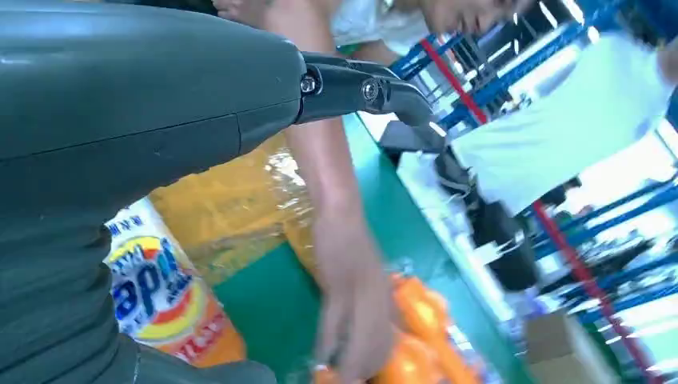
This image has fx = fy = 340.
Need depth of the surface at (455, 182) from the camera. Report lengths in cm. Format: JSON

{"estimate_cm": 100.9}

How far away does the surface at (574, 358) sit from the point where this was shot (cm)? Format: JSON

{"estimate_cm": 67.9}

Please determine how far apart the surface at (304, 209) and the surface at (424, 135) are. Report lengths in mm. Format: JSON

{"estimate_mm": 493}

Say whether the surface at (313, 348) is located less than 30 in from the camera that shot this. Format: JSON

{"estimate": true}

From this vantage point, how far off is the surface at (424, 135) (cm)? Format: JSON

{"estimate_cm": 84.1}

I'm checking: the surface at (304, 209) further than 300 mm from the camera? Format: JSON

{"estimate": true}

